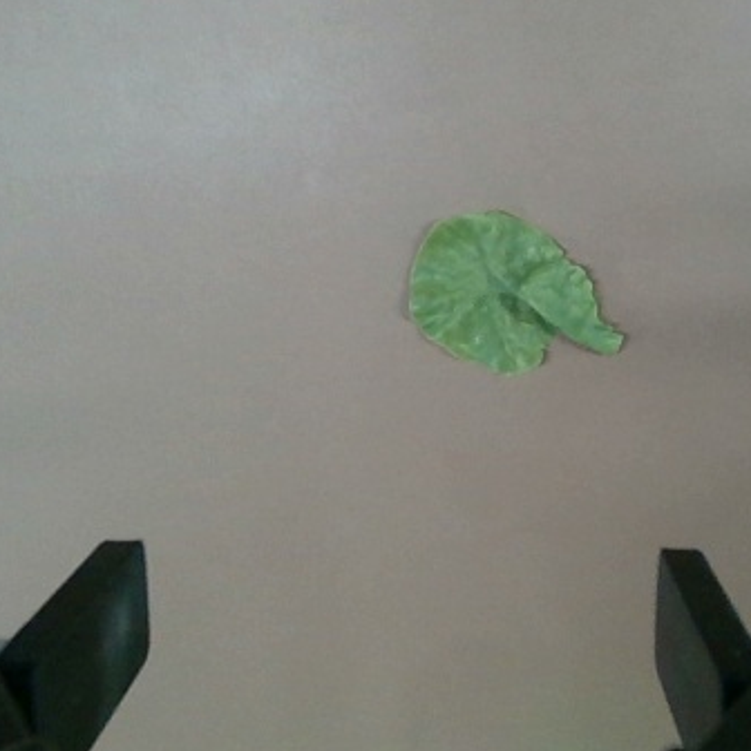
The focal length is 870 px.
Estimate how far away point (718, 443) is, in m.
0.587
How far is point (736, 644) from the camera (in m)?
0.117
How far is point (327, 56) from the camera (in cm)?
56.3
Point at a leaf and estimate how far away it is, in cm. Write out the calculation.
Pixel: (499, 287)
Endpoints: (411, 311), (583, 273)
Size in the image = √((583 − 411)² + (311 − 273)²) = 176 px
Physical size ≈ 11.8 cm
Depth = focal length × physical size ÷ size in the image = 870 × 11.8 ÷ 176 = 58.3 cm
